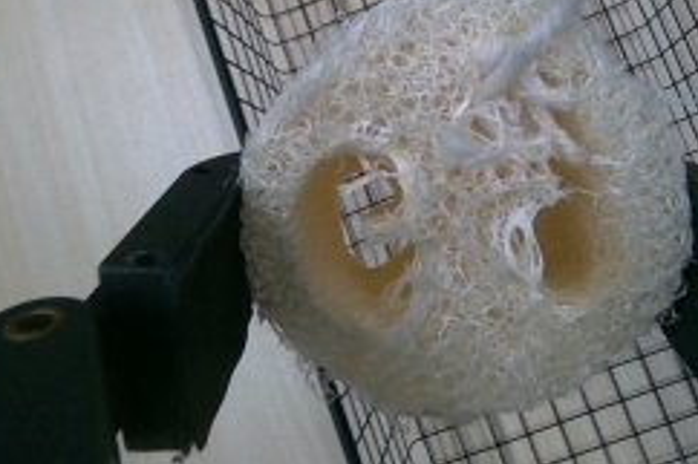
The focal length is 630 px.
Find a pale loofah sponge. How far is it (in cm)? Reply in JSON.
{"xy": [468, 211], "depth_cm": 7.2}
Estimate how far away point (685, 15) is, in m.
0.250
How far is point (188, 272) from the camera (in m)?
0.069
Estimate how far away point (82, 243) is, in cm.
27.2
